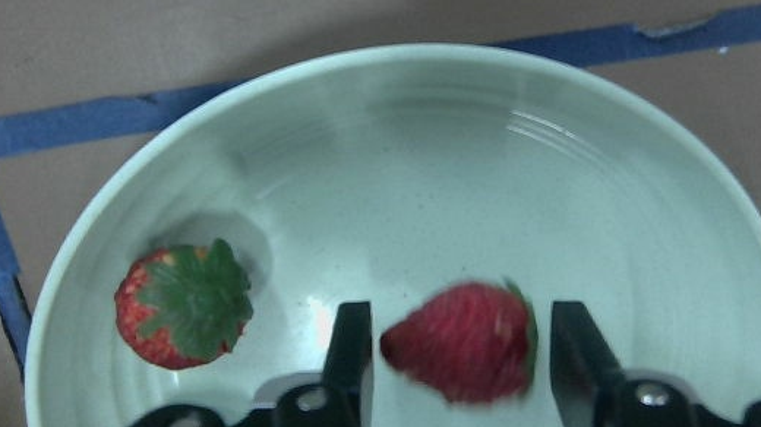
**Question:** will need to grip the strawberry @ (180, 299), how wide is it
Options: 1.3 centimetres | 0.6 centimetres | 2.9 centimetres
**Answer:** 2.9 centimetres

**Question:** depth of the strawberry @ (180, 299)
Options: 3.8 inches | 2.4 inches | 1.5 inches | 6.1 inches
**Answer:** 6.1 inches

